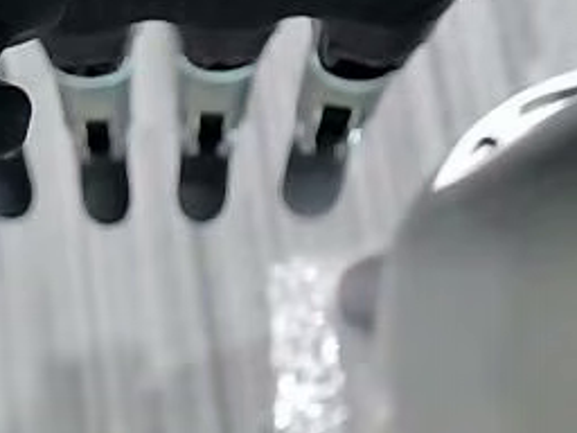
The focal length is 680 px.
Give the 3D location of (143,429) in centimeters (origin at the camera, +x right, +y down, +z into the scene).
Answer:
(-11.7, 17.8, 54.7)

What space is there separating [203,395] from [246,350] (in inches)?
2.02

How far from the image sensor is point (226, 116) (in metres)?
0.14

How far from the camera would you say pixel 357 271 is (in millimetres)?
566

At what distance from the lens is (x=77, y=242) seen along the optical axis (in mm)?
581

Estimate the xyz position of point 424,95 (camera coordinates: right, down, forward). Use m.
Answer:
(0.115, -0.105, 0.672)

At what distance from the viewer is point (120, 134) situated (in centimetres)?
14.2

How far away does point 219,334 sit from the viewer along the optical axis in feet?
1.84

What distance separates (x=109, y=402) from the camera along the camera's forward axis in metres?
0.55

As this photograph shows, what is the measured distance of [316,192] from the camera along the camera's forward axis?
155 mm

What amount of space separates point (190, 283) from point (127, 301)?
5.7 cm

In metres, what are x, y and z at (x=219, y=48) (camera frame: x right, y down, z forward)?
(-0.011, -0.026, 0.109)

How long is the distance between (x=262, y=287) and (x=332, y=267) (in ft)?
0.19

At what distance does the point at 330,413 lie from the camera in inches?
21.53

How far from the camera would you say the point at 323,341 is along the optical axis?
558mm
